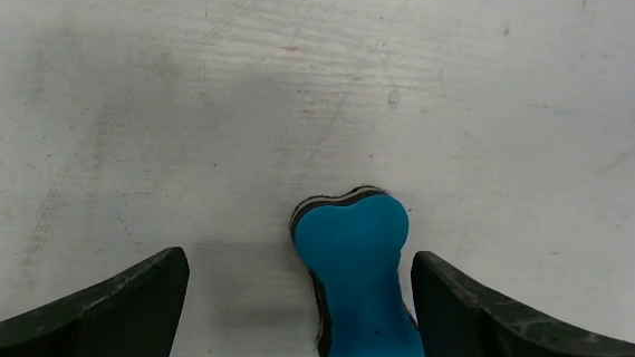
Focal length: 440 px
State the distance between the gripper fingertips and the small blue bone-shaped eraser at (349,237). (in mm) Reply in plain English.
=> roughly 20mm
